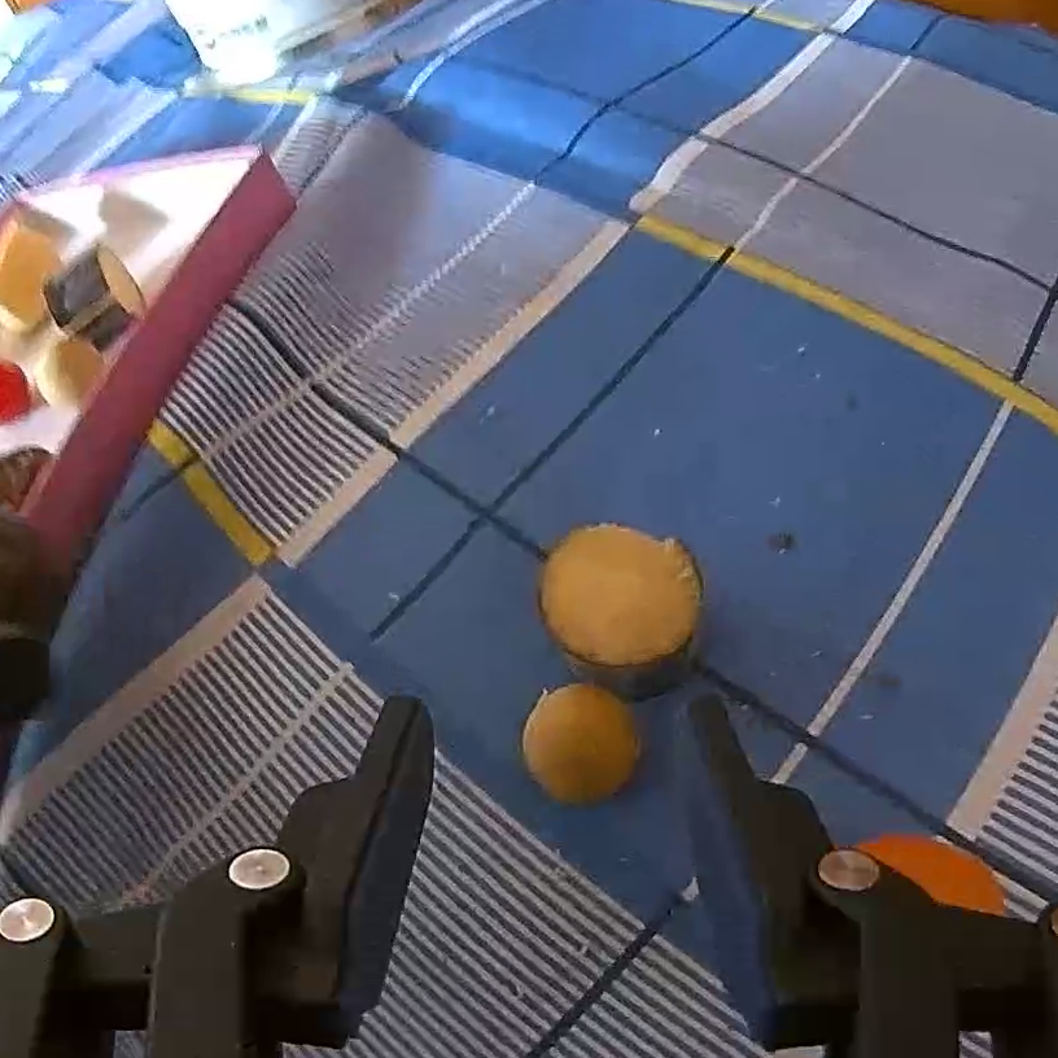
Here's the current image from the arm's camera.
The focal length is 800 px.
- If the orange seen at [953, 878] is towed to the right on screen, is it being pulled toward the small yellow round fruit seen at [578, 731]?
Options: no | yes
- no
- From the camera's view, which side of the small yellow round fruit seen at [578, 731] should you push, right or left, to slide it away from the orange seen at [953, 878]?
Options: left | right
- right
